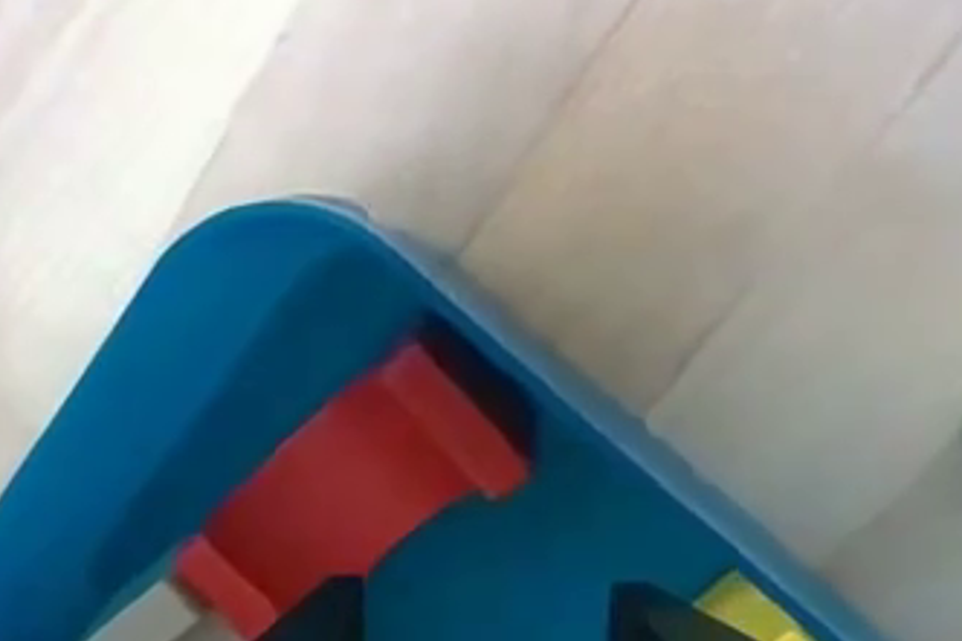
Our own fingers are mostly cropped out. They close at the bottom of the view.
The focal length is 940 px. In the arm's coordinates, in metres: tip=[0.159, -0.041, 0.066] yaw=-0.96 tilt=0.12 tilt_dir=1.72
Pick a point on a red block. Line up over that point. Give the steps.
Red block: pixel (346, 480)
Where the gripper would land: (470, 476)
Error right in the image ~ -0.022 m
Error up in the image ~ -0.002 m
Image right, in the arm's axes = (cos(yaw), sin(yaw)) = (cos(-0.96), sin(-0.96)) = (0.574, -0.819)
Image up, in the arm's axes = (-sin(yaw), cos(yaw)) = (0.819, 0.574)
Move = error right * image right + error up * image up = -0.022 * (0.574, -0.819) + (-0.002) * (0.819, 0.574) = (-0.014, 0.017) m
Goal = tip + move = (0.159, -0.041) + (-0.014, 0.017) = (0.145, -0.024) m
Distance to move = sqrt((-0.014)**2 + 0.017**2) = 0.022 m
Already lined up (within 0.02 m)? 0.022 >= 0.02, so no
